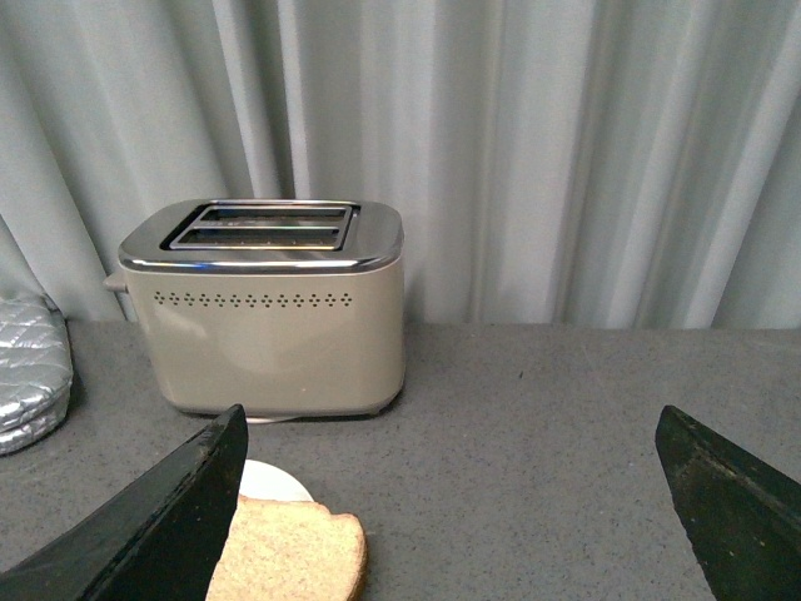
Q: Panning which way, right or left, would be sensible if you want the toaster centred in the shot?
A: Left.
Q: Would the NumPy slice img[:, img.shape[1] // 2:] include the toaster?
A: No.
